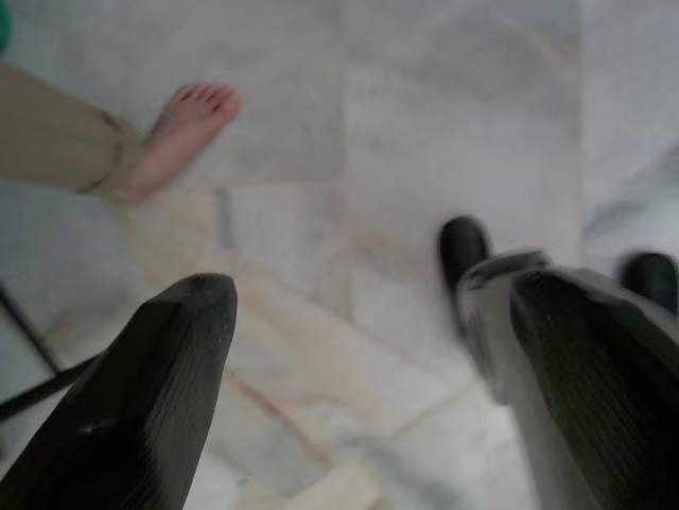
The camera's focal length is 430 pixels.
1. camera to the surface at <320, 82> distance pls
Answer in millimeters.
630 mm
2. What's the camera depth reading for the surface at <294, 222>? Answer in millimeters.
654 mm
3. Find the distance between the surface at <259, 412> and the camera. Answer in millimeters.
695 mm
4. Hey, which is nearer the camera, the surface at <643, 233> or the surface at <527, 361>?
The surface at <527, 361>
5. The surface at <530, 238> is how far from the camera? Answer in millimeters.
602 mm
